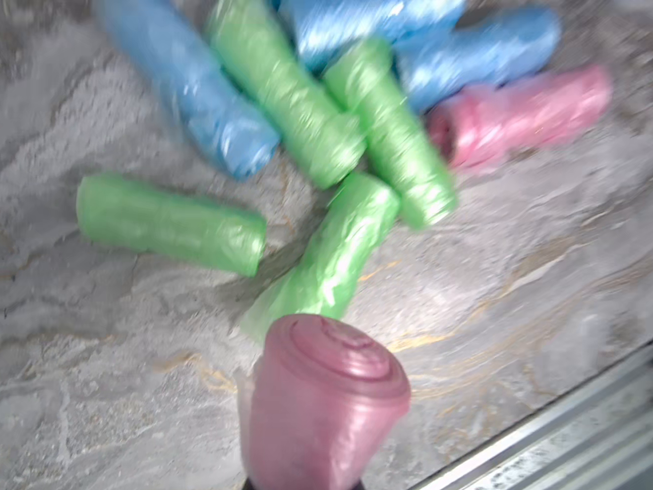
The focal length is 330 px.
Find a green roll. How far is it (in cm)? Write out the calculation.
Pixel: (132, 215)
Endpoints: (77, 200), (263, 247)
Span in pixels = sqrt((263 - 77)**2 + (247 - 200)**2) = 192 px
Real span ~ 10.0 cm
Distance = focal length * real span / span in pixels = 330 * 10.0 / 192 = 17.2 cm
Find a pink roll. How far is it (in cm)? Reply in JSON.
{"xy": [538, 112], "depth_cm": 20.2}
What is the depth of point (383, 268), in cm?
23.4
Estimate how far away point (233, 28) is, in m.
0.176
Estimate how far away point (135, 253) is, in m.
0.214
